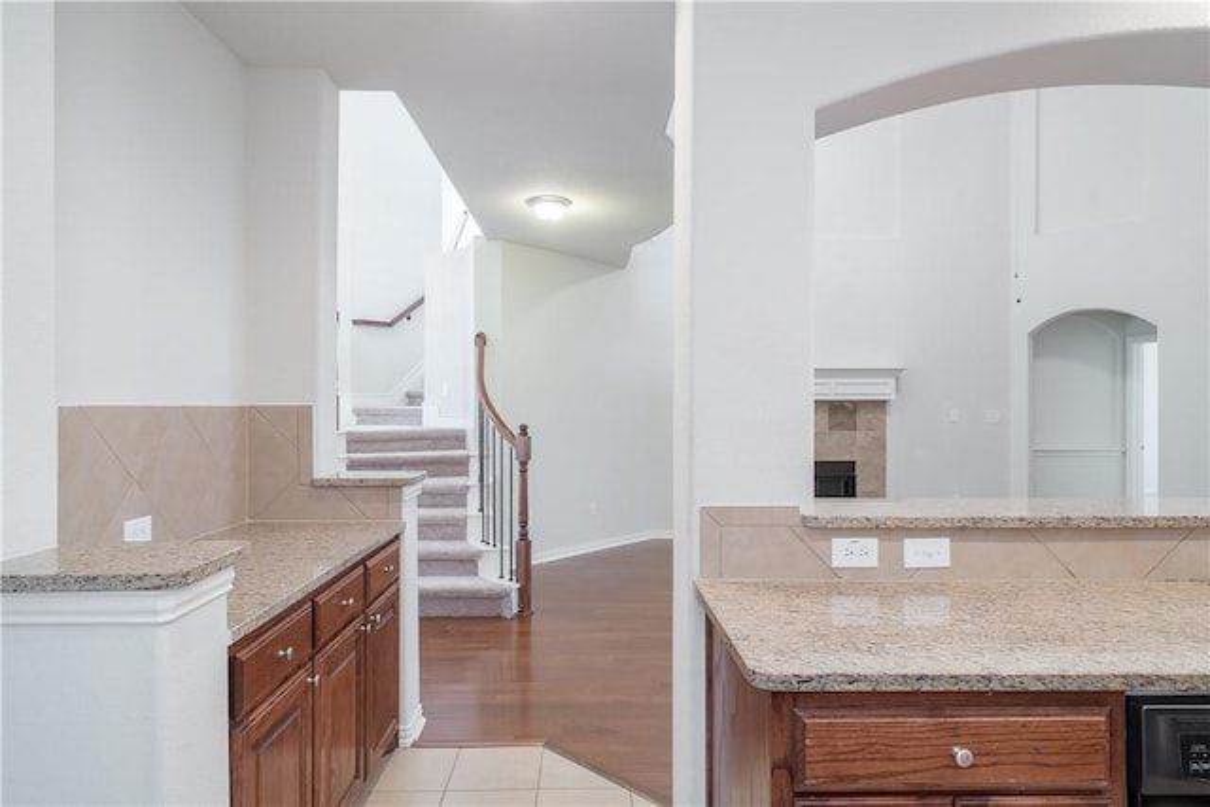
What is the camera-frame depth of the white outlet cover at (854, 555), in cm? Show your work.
Edges: (830, 553), (878, 553)
True span across the line of sight: about 12.4 cm
Apparent span = 878 - 830 = 48 px
Focal length: about 700 px
Distance = focal length * true span / apparent span = 700 * 12.4 / 48 = 180.8 cm
